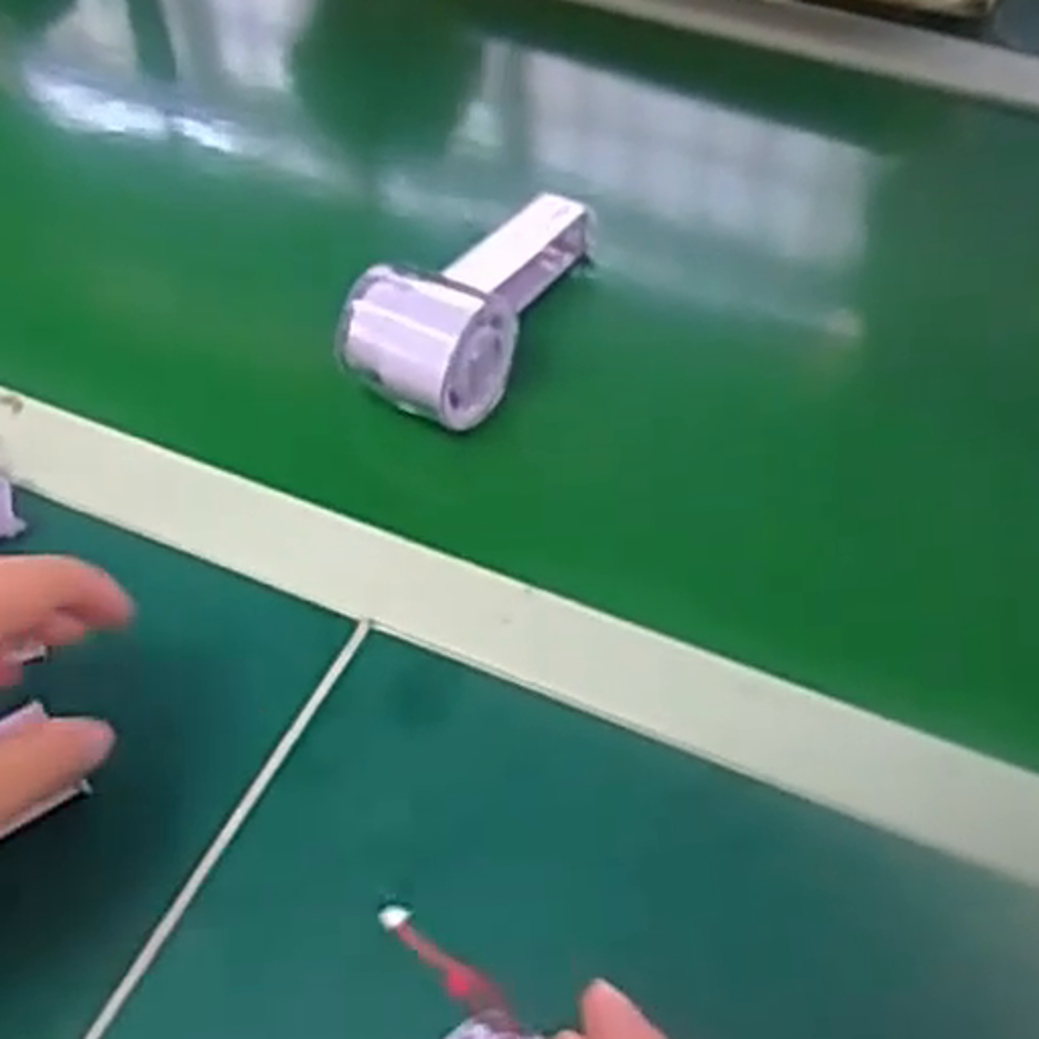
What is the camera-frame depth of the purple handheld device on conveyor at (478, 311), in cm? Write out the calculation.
Edge pixels: (550, 192), (417, 416)
True size across the view ≈ 11.6 cm
Size in the image = √((550 − 417)² + (416 − 192)²) = 261 px
Focal length ≈ 1380 px
Distance from the camera = focal length × true size ÷ size in the image = 1380 × 11.6 ÷ 261 = 61.3 cm
